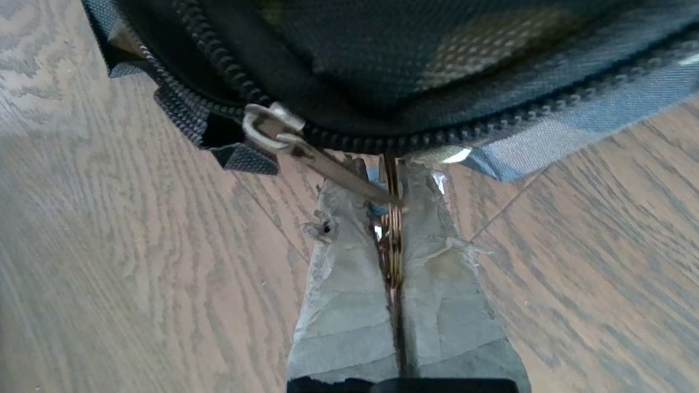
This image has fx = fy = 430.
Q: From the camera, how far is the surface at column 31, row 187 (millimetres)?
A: 365mm
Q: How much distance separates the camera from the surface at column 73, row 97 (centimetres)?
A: 34.0cm
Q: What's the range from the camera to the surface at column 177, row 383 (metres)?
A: 0.296m
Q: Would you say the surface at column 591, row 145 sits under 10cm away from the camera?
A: No
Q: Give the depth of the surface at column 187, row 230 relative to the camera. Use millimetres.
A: 290mm
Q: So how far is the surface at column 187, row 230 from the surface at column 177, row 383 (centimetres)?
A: 10.8cm
